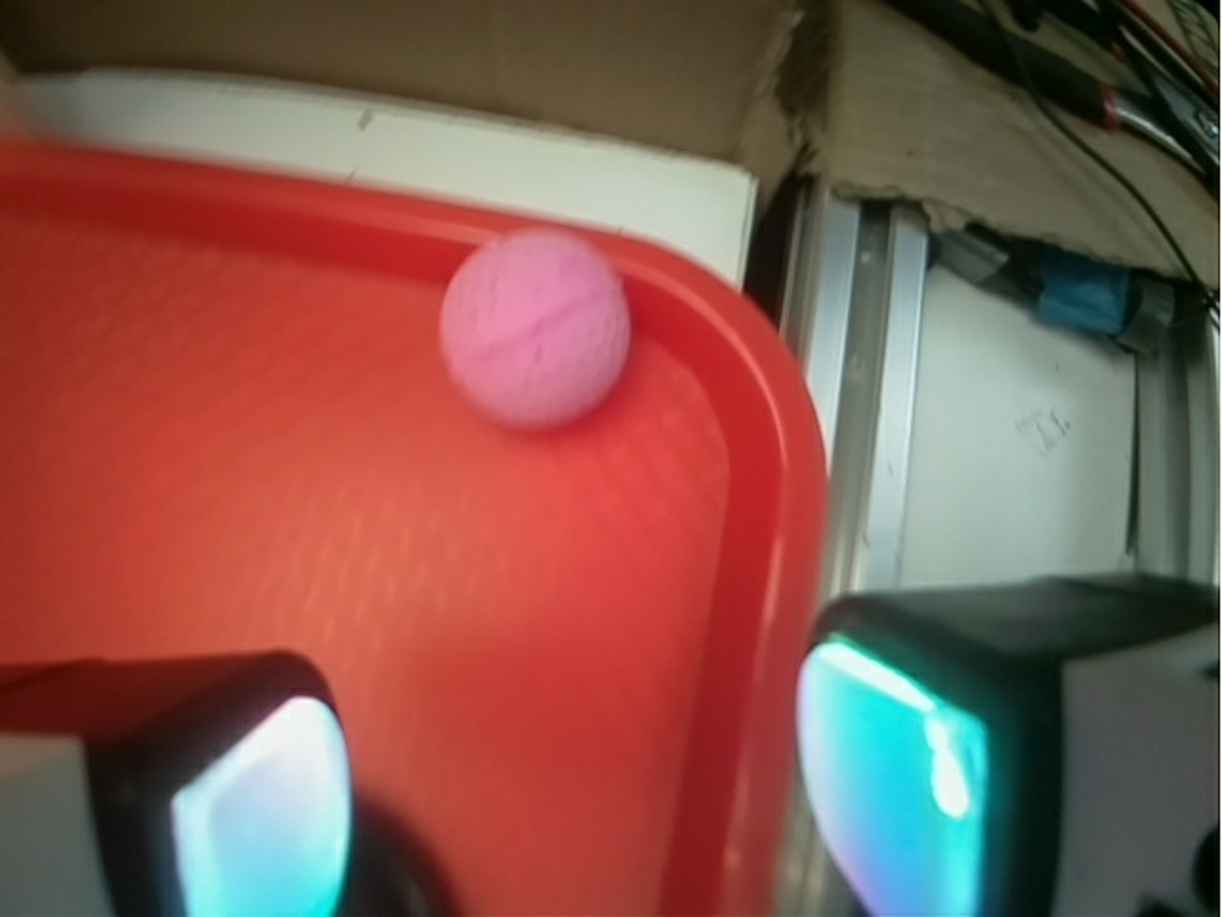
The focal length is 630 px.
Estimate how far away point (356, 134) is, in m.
0.183
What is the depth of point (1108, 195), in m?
0.166
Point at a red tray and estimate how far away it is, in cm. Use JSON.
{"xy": [382, 574], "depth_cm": 14.8}
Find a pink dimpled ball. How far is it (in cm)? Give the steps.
Location: (535, 327)
Endpoints: (535, 228), (535, 428)
Apparent size = 428 - 228 = 200 px
Real size ≈ 4.1 cm
Distance from the camera = focal length × real size / apparent size = 630 × 4.1 / 200 = 12.9 cm
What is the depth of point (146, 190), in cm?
15.3
